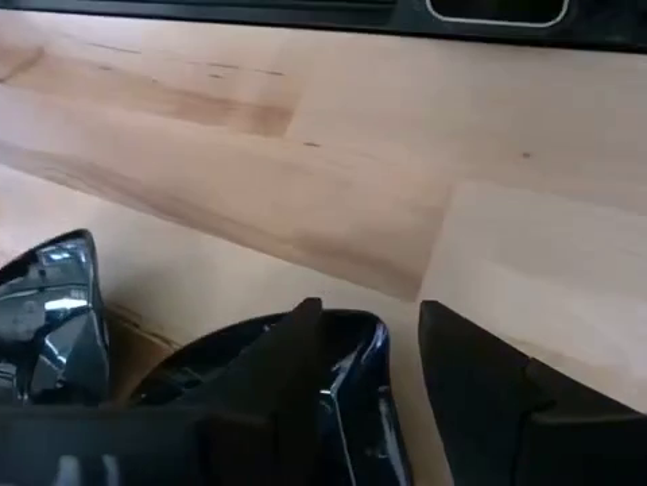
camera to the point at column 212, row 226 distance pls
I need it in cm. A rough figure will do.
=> 17 centimetres
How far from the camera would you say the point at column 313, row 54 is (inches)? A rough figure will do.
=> 7 inches
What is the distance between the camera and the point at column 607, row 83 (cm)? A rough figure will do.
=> 13 centimetres
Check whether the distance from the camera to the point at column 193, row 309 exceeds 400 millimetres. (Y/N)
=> N
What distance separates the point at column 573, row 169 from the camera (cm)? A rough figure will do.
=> 13 centimetres
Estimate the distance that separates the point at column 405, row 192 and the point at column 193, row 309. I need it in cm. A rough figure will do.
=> 9 centimetres
